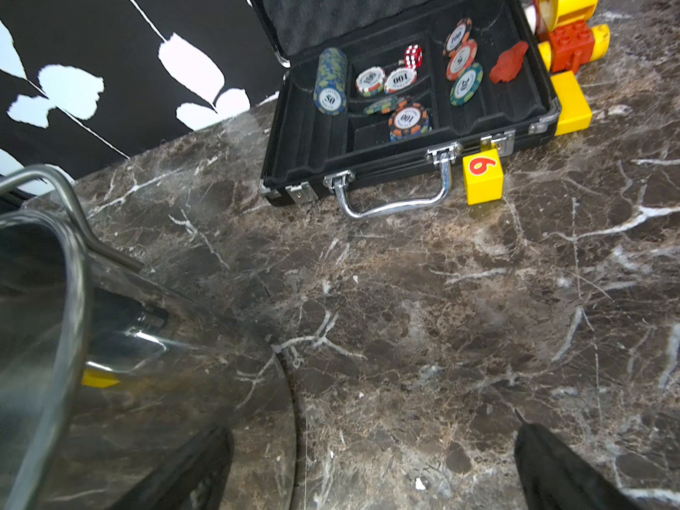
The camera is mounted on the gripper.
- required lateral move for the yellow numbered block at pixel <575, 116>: right
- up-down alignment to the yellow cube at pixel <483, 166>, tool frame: 5.2 centimeters up
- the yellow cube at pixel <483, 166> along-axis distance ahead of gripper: 18.0 centimeters
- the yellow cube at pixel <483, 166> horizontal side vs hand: right
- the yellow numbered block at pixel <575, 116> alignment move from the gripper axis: 16.6 centimeters right / 8.5 centimeters up
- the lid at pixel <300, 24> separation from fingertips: 43.3 centimeters
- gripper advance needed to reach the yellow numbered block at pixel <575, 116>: 20.5 centimeters
